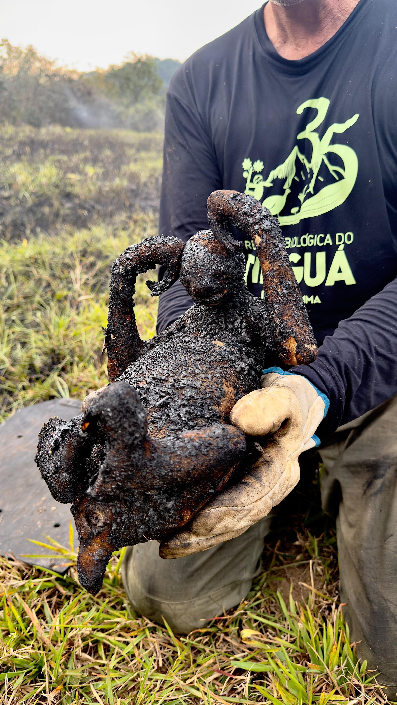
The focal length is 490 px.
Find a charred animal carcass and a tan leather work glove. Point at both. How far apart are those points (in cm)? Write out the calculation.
Charred animal carcass: at (174, 385), depth: about 51.9 cm
Tan leather work glove: at (268, 472), depth: about 54.1 cm
Gap across the image: about 13.9 cm
Depth gap = 54.1 - 51.9 = 2.2 cm
Distance = sqrt(gap across the image^2 + depth gap^2) = sqrt(13.9^2 + 2.2^2) = 14.1 cm
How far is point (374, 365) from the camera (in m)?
0.611
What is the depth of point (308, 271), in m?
0.760
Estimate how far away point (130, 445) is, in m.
0.436
